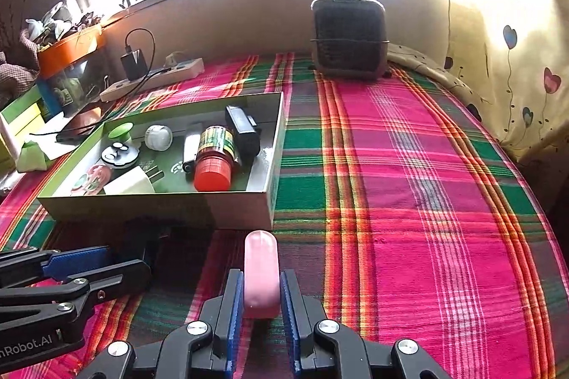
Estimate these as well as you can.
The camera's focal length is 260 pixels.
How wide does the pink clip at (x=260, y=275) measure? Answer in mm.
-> 16 mm
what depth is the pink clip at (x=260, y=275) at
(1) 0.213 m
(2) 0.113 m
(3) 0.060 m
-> 2
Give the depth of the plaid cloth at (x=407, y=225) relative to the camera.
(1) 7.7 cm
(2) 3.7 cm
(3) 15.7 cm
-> 3
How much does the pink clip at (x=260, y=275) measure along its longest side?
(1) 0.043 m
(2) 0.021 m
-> 1
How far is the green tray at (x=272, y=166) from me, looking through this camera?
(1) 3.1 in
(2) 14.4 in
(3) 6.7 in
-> 3
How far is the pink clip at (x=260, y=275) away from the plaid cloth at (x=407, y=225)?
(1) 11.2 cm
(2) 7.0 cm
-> 1
